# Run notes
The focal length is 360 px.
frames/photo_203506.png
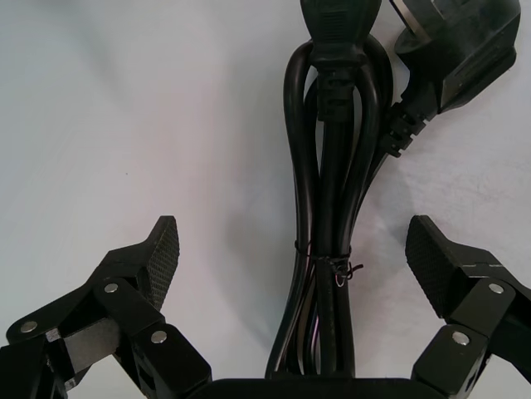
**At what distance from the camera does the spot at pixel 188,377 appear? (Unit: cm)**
Around 7cm.

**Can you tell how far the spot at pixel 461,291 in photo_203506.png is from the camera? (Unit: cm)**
Roughly 11cm.

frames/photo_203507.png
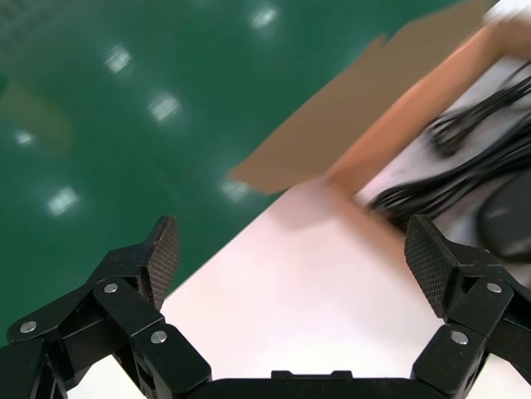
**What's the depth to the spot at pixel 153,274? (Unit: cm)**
About 13cm.

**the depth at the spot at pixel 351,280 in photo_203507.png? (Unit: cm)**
It's about 31cm away.

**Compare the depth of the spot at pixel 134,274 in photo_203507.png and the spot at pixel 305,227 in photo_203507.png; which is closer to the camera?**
The closer one is the spot at pixel 134,274 in photo_203507.png.

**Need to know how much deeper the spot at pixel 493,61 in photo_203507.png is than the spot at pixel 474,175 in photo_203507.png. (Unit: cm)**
Roughly 5cm.

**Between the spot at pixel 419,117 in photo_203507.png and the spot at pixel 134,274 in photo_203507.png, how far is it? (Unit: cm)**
The distance is about 33cm.

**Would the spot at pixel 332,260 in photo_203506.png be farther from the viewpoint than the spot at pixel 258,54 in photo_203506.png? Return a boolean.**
false

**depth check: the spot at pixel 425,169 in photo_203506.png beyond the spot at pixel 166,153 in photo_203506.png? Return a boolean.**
false

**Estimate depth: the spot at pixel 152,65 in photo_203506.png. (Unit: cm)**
Somewhere near 18cm.

